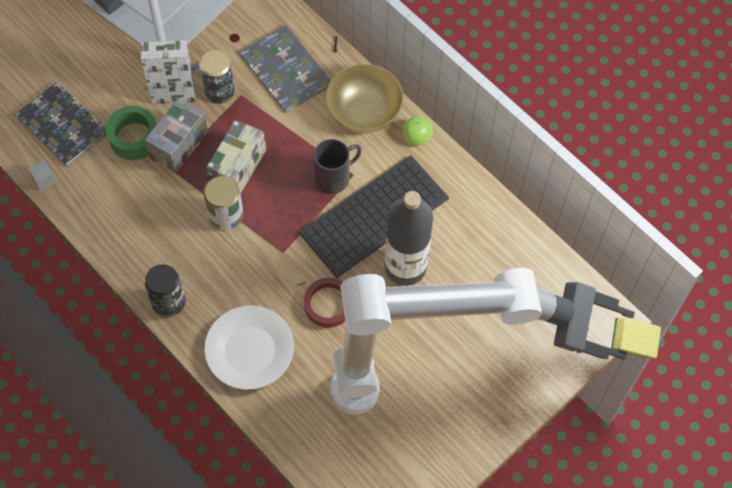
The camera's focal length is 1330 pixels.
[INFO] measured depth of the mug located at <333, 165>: 2.86 m
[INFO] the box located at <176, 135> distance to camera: 2.79 m
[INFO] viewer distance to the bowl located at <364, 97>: 2.93 m
